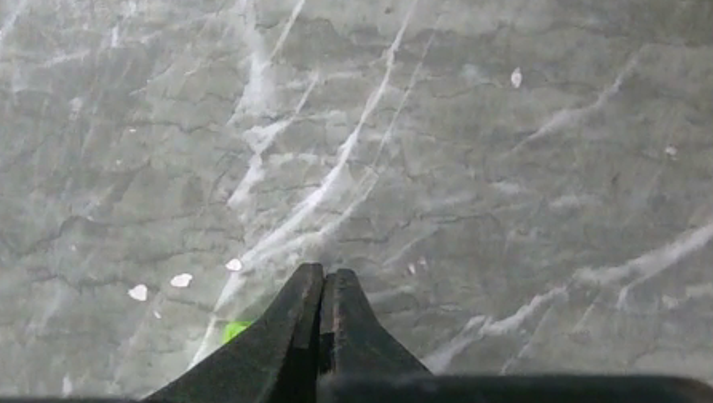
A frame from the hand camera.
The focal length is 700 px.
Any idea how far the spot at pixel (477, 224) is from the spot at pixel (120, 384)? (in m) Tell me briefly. Best guess: 0.091 meters.
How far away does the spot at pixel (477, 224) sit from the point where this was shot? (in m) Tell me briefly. It's about 0.149 meters away.
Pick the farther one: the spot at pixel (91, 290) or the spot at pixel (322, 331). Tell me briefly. The spot at pixel (91, 290) is deeper.
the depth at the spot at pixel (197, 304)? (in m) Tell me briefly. Approximately 0.159 meters.
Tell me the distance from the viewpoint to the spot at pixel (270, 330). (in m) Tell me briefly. About 0.105 meters.
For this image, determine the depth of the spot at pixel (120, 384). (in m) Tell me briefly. The depth is 0.163 meters.
